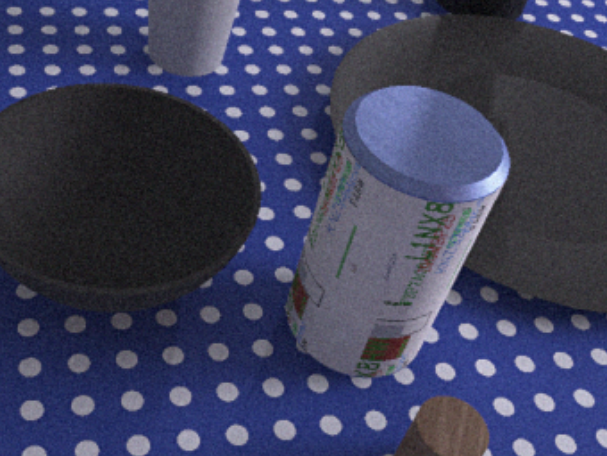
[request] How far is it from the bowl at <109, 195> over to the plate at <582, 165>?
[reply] 11.3 inches
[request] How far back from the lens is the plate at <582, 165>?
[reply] 21.4 inches
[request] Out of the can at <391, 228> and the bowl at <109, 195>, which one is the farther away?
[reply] The bowl
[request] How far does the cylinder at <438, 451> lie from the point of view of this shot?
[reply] 13.5 inches
